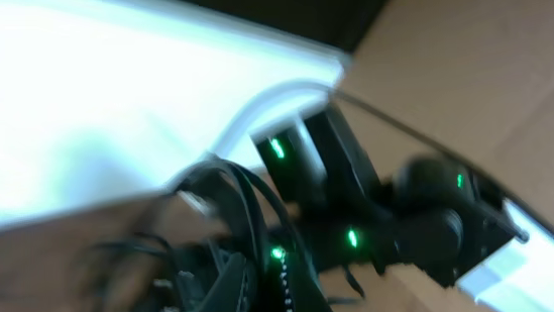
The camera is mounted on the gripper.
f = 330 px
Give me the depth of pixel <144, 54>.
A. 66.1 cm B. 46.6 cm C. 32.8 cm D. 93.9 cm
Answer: B
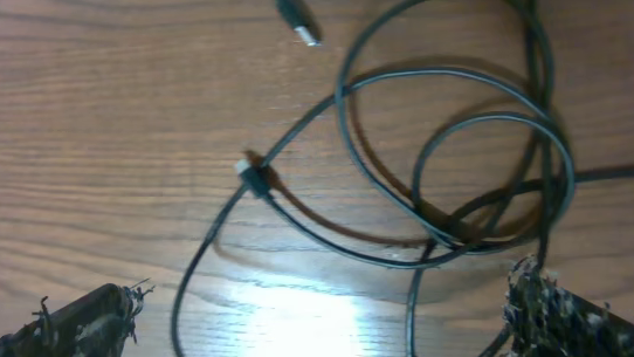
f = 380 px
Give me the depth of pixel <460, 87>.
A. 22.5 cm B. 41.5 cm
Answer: A
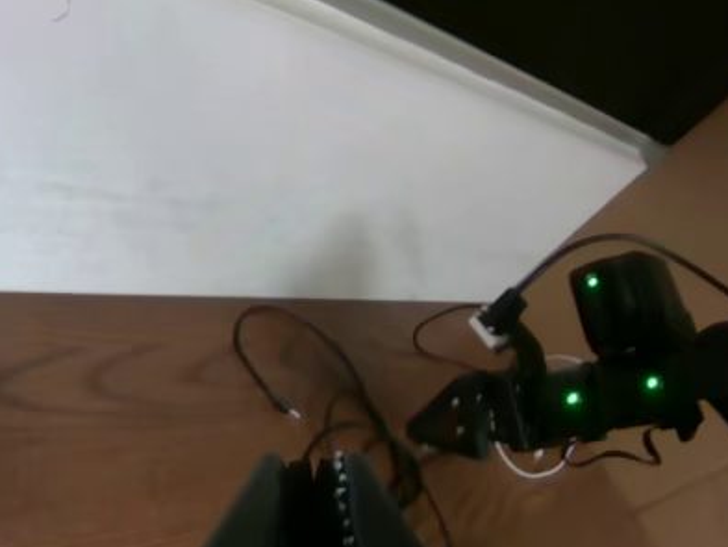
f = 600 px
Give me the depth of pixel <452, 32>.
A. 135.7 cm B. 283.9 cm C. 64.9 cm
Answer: C
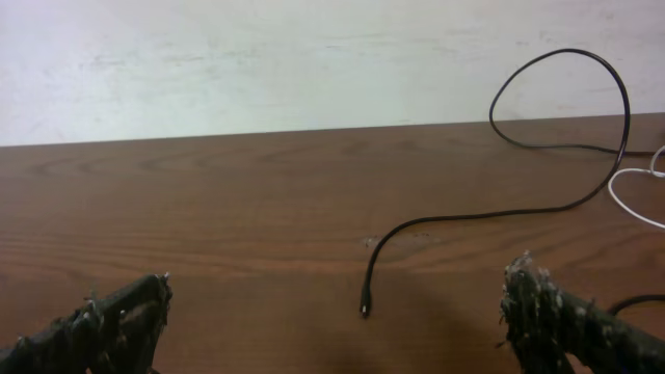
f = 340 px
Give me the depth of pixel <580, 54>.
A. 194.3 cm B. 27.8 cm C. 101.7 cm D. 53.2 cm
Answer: D
